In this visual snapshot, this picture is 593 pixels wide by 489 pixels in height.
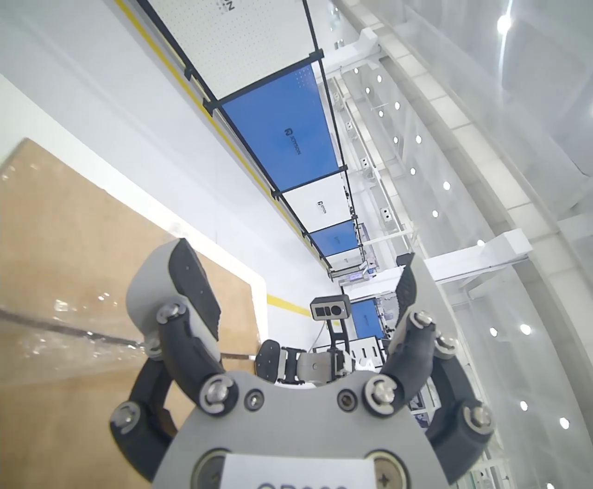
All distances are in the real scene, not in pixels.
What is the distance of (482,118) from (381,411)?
20.244 ft

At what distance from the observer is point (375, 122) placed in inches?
264.75

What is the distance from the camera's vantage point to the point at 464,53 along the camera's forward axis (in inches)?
158.85

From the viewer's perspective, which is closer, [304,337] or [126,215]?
[126,215]

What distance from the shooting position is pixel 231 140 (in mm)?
2421

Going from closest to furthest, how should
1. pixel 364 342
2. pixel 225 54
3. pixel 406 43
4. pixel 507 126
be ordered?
pixel 225 54
pixel 364 342
pixel 507 126
pixel 406 43

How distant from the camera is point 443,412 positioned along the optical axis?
0.069 meters

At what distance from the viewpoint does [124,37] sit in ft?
4.258

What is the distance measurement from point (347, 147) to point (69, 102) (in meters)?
6.498

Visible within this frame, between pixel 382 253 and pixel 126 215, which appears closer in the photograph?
pixel 126 215

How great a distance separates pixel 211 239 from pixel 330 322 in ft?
4.755

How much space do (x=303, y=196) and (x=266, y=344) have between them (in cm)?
331.5

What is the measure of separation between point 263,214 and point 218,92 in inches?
52.47

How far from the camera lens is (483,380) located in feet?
15.609

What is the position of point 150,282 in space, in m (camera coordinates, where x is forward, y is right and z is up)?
(0.082, -0.057, -0.014)

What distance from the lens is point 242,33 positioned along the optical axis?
1.634 meters

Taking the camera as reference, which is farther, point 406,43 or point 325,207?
point 406,43

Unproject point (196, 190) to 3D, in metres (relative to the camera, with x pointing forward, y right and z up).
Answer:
(1.622, -0.776, 0.408)

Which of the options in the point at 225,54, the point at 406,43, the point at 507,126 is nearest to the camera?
the point at 225,54

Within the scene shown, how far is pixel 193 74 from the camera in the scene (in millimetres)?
1821

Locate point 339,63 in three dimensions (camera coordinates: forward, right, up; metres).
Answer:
(5.487, 0.981, 4.669)

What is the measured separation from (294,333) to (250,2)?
308.7 cm

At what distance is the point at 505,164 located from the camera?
4.116 meters
